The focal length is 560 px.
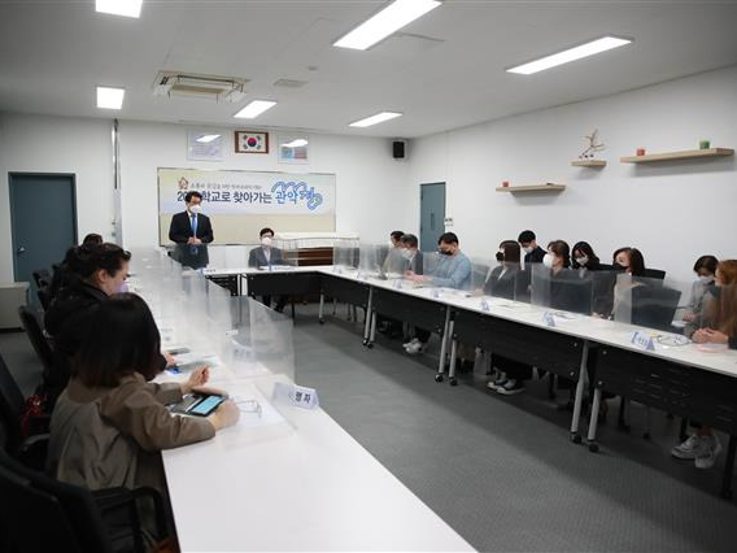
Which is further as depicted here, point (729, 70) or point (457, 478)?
point (729, 70)

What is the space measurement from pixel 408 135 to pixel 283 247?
9.69 feet

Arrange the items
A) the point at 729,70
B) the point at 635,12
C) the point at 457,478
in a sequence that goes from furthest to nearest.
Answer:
the point at 729,70, the point at 635,12, the point at 457,478

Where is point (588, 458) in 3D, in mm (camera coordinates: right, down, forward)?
(1316, 1091, 3330)

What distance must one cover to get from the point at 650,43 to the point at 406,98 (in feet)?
9.05

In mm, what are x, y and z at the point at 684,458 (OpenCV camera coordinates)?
(1892, 1092, 3329)

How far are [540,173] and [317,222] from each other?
3865mm

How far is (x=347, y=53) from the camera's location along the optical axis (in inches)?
184

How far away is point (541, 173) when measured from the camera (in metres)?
7.16

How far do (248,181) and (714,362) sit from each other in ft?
24.1

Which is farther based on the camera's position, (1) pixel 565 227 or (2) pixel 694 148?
(1) pixel 565 227

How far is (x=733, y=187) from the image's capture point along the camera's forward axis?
4.98 meters

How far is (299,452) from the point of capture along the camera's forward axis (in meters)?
1.77

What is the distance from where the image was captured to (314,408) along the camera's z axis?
212 centimetres

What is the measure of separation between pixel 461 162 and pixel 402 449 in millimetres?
6110

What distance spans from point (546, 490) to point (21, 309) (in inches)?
115

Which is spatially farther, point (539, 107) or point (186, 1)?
point (539, 107)

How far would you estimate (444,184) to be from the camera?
9166 mm

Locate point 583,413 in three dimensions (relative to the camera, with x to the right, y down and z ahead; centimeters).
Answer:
(156, 99, 404)

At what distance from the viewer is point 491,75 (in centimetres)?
540

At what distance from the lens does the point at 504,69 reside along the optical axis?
16.8 feet

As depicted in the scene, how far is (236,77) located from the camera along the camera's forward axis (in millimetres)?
5545

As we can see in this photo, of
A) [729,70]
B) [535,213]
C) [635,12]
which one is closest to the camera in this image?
[635,12]
